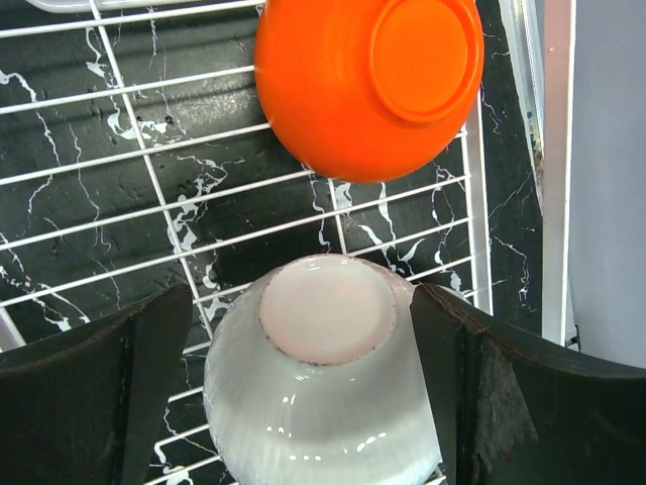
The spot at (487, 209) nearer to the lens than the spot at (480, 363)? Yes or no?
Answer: no
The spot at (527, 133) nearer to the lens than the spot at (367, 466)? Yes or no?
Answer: no
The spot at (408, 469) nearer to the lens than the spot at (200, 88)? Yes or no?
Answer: yes
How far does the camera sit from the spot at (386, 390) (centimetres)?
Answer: roughly 13.6 centimetres
